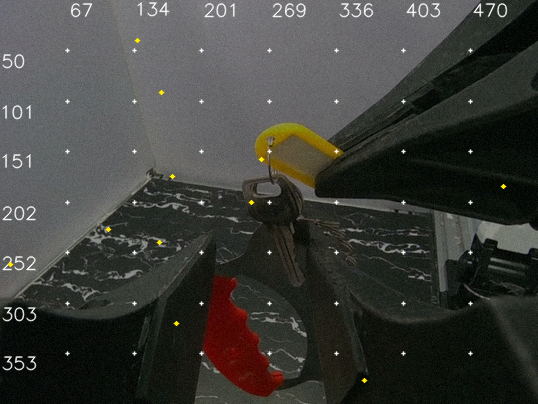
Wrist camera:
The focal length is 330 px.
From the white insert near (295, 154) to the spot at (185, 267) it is 2 inches.
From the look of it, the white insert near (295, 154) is 5 inches from the camera.
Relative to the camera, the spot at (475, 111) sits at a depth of 4 inches.
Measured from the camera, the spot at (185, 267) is 4 inches away.
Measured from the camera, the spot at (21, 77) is 23 inches away.
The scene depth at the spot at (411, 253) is 24 inches.
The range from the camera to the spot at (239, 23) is 25 inches.
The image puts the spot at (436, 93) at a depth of 4 inches.
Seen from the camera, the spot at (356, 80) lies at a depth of 25 inches.
